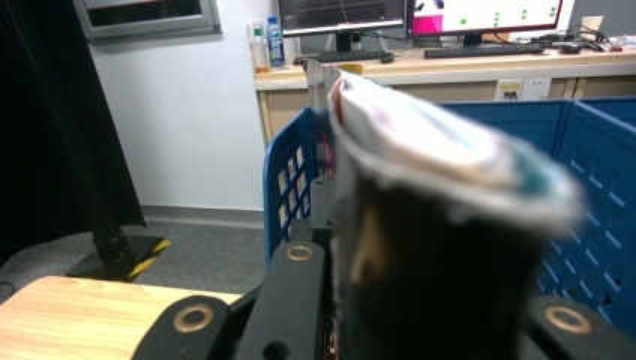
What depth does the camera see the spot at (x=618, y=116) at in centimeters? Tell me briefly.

Estimated at 19.2 cm.

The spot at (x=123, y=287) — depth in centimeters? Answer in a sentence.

The spot at (x=123, y=287) sits about 47.8 cm away.

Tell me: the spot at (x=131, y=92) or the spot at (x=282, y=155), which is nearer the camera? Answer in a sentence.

The spot at (x=282, y=155) sits closer.

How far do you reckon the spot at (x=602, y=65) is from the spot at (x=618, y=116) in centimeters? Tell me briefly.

Best guess: 121.9 cm.

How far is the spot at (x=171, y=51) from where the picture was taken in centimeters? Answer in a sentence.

It's about 134.5 cm away.

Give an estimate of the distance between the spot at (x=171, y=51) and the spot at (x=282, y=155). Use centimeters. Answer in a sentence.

I get 140.0 cm.

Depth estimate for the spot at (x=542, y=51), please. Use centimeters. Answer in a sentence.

Its depth is about 121.5 cm.

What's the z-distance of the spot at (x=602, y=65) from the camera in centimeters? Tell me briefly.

Depth: 107.4 cm.

